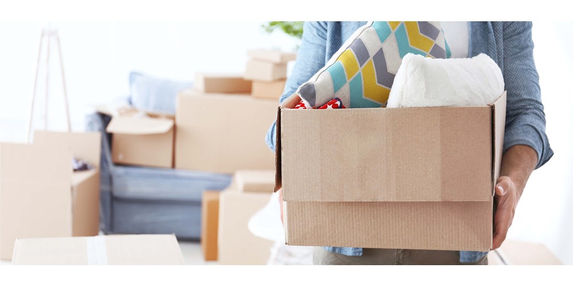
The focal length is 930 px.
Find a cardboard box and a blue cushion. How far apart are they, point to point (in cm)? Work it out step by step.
Cardboard box: at (390, 175), depth ~ 176.6 cm
Blue cushion: at (154, 93), depth ~ 417.2 cm
Offset in the image plane ~ 83.4 cm
Depth offset = 417.2 - 176.6 = 240.6 cm
Distance = sqrt(offset in the image plane**2 + depth offset**2) = sqrt(83.4**2 + 240.6**2) = 254.6 cm
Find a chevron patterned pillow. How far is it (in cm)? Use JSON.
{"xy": [372, 62], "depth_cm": 185.6}
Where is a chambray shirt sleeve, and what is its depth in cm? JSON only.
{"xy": [524, 93], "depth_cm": 203.9}
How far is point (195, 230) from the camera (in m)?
4.05
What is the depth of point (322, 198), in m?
1.78
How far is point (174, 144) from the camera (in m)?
4.04
